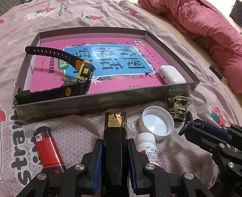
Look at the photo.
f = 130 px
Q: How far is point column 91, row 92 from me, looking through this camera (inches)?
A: Close to 6.9 inches.
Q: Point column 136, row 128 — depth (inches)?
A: That's 6.6 inches.
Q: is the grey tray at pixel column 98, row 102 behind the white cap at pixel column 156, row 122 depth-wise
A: no
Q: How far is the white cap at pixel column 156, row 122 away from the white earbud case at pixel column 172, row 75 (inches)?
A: roughly 3.8 inches
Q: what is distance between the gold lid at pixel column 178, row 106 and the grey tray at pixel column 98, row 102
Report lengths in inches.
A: About 4.8 inches.
